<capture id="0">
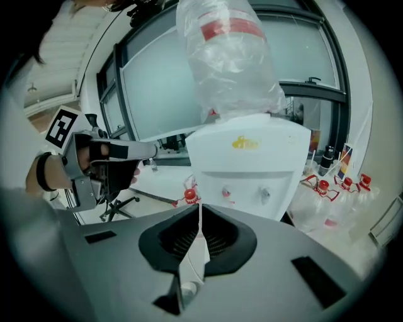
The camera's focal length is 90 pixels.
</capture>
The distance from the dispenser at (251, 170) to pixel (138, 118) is 153.0 cm.
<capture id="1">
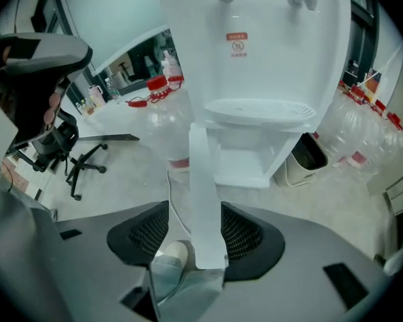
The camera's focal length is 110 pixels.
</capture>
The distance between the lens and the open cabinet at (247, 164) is 54.3 cm.
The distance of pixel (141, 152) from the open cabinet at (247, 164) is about 81.6 cm.
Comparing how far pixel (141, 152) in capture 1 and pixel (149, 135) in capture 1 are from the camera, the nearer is pixel (149, 135) in capture 1.
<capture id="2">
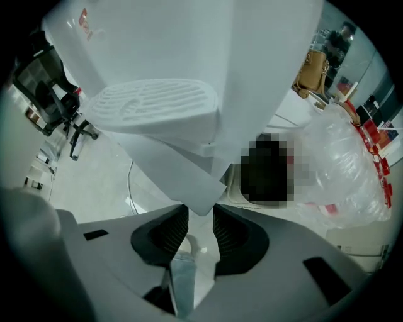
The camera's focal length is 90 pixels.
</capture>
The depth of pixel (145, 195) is 46.3 cm.
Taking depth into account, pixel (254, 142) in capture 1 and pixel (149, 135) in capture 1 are 46.9 cm apart.
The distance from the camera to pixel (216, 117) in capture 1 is 20.7 cm.
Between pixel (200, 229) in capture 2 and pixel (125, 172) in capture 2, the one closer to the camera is pixel (200, 229) in capture 2.
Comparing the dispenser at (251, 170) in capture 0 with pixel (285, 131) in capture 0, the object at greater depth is the dispenser at (251, 170) in capture 0.
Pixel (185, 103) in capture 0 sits 87.0 cm from the camera.
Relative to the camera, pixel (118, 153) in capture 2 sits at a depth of 58.8 cm.
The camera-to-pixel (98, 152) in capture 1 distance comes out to 97.2 cm.
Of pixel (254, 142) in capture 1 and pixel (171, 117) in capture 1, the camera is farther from pixel (254, 142) in capture 1.
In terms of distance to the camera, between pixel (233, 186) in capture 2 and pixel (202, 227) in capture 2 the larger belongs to pixel (202, 227) in capture 2.
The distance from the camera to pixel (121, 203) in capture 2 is 44.3 cm.
